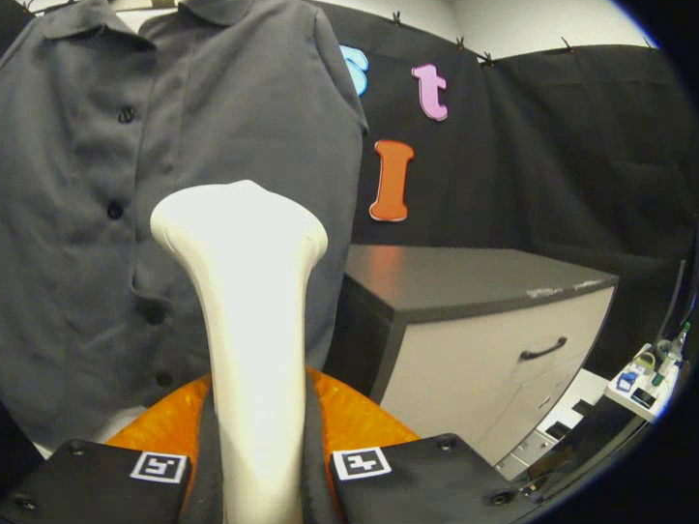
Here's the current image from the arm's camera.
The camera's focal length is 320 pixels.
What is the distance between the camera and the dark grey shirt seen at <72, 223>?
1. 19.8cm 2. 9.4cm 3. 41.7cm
1
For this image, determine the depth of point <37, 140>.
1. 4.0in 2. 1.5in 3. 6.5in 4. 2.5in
3
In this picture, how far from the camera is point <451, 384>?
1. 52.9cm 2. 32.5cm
2
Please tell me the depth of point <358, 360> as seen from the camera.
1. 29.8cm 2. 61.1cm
1
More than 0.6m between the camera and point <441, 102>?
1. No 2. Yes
2
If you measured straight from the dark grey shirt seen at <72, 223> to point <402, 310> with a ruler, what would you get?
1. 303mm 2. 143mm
1
